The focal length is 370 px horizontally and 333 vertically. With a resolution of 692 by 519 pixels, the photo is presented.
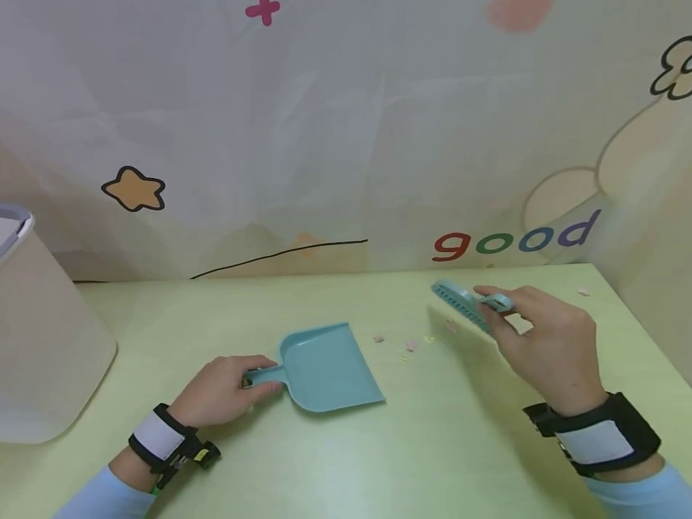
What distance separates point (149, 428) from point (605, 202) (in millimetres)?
727

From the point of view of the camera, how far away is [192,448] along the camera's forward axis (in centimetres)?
40.3

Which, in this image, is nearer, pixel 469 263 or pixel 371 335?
pixel 371 335

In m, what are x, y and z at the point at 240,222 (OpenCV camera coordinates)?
(-0.170, -0.067, 0.577)

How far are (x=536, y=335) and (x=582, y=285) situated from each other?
360 mm

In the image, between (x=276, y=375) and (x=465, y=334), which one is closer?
(x=276, y=375)

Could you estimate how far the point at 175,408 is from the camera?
410 millimetres

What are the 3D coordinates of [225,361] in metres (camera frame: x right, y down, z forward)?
(-0.158, 0.149, 0.467)

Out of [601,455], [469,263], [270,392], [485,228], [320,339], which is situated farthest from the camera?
[469,263]

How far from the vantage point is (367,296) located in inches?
25.58

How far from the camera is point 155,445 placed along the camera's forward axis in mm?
372

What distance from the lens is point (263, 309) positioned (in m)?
0.630

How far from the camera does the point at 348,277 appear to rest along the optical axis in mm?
684

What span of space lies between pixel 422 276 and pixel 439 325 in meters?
0.111

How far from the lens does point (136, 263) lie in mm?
622

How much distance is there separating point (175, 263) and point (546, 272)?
65.5 centimetres

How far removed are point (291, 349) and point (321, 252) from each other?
0.634 ft

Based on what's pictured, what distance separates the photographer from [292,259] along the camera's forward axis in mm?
649

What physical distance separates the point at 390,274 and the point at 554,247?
0.274 meters

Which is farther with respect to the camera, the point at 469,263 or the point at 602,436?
the point at 469,263

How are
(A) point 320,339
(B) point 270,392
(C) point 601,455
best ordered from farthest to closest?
(A) point 320,339
(B) point 270,392
(C) point 601,455

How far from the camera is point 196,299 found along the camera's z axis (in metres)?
0.642

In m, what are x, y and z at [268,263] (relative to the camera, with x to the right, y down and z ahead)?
(-0.141, 0.008, 0.655)
